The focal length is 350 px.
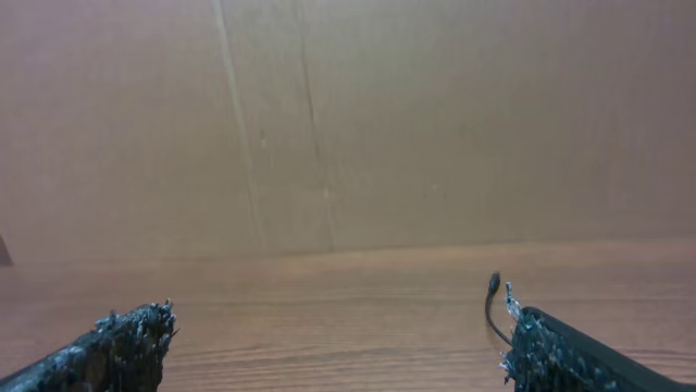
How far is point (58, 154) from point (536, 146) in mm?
920

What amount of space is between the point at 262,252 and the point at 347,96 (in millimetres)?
342

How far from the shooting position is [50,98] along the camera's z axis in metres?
0.700

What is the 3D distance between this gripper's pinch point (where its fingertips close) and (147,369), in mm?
49

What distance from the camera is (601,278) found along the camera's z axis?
18.14 inches

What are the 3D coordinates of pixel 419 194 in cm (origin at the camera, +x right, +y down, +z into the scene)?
(12.7, 0.0, 60.5)

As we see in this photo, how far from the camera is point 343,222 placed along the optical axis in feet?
2.124

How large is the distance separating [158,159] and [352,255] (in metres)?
0.424

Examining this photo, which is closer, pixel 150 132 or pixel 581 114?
pixel 581 114

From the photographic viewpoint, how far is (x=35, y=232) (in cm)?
80.7

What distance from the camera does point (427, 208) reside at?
0.609m

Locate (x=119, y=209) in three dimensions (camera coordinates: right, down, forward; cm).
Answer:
(-47.9, 3.3, 74.2)

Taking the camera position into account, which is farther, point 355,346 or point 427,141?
point 427,141

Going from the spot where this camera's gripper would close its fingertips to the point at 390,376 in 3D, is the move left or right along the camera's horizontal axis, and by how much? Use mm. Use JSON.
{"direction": "right", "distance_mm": 47}

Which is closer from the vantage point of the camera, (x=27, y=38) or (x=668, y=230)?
(x=668, y=230)

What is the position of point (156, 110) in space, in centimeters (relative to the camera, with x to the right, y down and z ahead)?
(-35.6, -15.7, 66.1)

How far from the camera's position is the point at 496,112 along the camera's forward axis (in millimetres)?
546

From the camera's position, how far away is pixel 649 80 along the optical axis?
494 millimetres

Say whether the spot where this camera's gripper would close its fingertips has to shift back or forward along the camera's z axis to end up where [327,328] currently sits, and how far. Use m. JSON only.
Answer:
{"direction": "forward", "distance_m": 0.355}

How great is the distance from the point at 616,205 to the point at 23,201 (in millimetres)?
1176

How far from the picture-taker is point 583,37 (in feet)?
1.623

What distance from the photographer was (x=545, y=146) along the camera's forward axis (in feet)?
1.788

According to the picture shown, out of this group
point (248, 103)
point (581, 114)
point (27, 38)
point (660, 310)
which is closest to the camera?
point (660, 310)

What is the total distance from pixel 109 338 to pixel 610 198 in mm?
662

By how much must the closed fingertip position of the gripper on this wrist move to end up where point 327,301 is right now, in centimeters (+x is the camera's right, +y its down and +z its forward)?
(-2.5, 11.9, 41.5)

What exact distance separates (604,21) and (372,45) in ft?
1.060

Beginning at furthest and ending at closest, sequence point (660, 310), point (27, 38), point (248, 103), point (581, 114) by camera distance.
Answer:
point (27, 38), point (248, 103), point (581, 114), point (660, 310)
